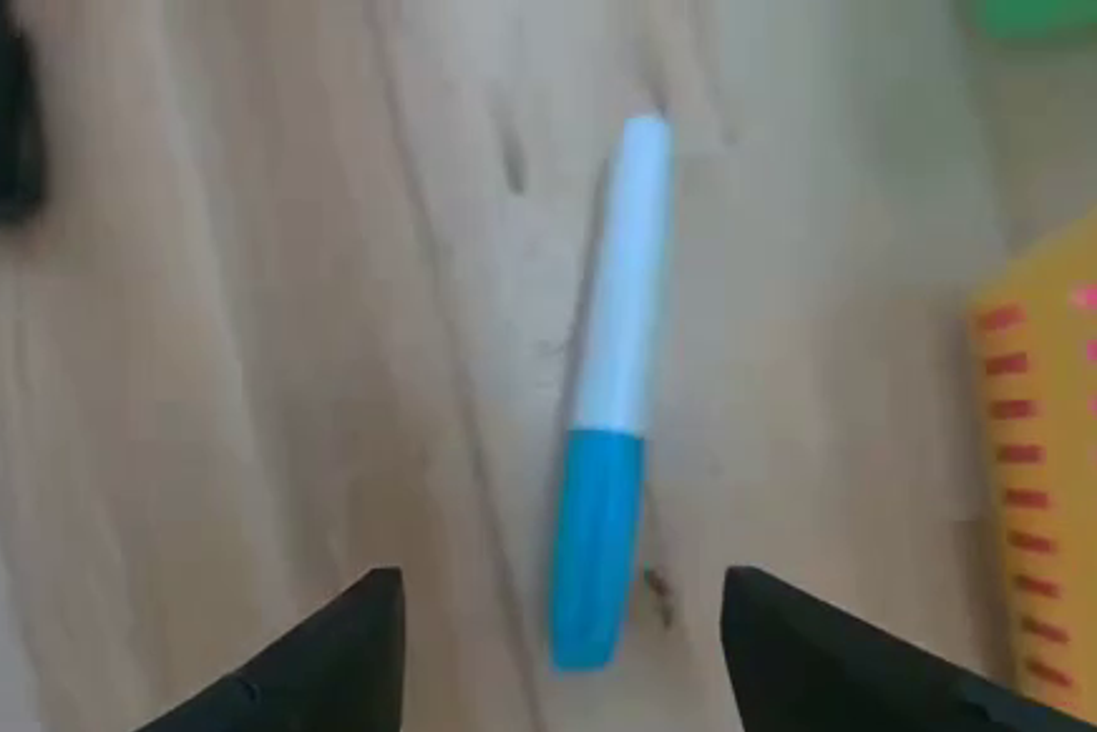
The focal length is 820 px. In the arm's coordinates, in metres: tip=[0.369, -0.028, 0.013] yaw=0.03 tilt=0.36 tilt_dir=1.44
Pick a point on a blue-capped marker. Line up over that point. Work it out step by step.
Blue-capped marker: pixel (602, 479)
Going straight down, the gripper lands at: (550, 576)
Offset right in the image ≈ 0.007 m
Offset up in the image ≈ 0.015 m
Image right, in the arm's axes = (cos(yaw), sin(yaw)) = (cos(0.03), sin(0.03)) = (1.000, 0.030)
Image up, in the arm's axes = (-sin(yaw), cos(yaw)) = (-0.030, 1.000)
Move = offset right × image right + offset up × image up = 0.007 × (1.000, 0.030) + 0.015 × (-0.030, 1.000) = (0.007, 0.015) m
New position = tip + move = (0.369, -0.028) + (0.007, 0.015) = (0.376, -0.013) m
Distance to move = √(0.007² + 0.015²) = 0.017 m
Lined up before the move (within 0.02 m)? 0.017 < 0.02, so yes
